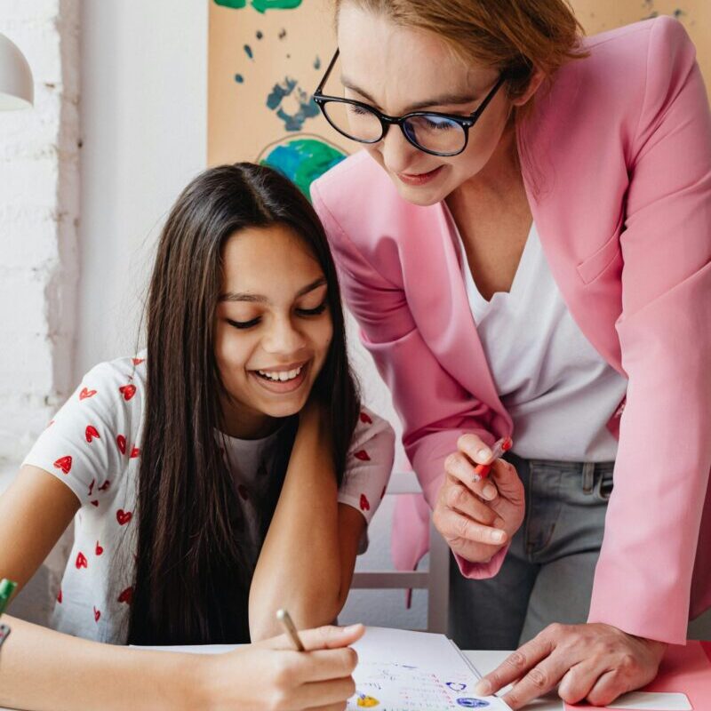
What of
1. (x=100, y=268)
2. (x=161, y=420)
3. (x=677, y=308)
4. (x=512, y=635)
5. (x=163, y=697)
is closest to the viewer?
(x=163, y=697)

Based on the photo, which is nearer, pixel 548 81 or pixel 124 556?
pixel 548 81

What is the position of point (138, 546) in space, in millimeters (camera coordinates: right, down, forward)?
(-279, 245, 1184)

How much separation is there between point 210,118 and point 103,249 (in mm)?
326

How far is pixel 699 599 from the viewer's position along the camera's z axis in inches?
45.0

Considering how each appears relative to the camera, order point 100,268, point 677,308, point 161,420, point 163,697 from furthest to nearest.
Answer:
point 100,268 → point 161,420 → point 677,308 → point 163,697

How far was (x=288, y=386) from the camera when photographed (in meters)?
1.17

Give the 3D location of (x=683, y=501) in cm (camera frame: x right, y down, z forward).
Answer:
(34, 15, 94)

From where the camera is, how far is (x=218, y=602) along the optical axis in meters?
1.20

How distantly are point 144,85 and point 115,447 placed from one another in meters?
0.88

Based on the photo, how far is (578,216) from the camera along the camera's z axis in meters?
1.05

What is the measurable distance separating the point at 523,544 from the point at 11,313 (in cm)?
101

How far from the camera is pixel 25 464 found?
1106 mm

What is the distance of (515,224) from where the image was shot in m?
1.14

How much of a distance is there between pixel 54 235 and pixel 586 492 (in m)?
1.06

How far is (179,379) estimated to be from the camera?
1158 millimetres

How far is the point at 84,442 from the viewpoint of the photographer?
1144 millimetres

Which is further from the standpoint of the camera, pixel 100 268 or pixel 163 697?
pixel 100 268

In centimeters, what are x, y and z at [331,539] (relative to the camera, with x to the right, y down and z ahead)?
(-3, 23, 115)

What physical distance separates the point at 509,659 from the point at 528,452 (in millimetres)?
423

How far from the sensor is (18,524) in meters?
1.03

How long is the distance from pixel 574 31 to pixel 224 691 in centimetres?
76

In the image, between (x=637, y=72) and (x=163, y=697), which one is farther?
(x=637, y=72)
